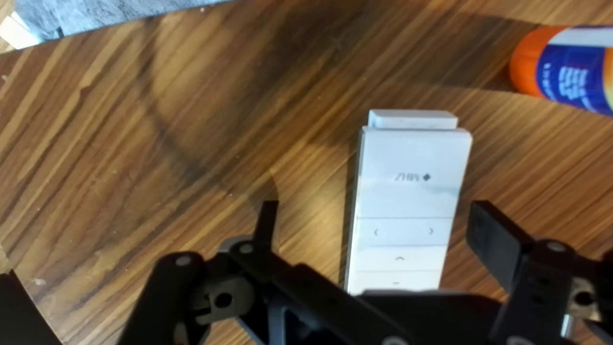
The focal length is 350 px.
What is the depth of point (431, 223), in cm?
15.6
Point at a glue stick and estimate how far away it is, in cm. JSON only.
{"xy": [561, 66], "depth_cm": 11.2}
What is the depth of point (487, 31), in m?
0.139
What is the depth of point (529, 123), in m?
0.155
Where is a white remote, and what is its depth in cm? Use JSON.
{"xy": [414, 144], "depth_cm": 14.1}
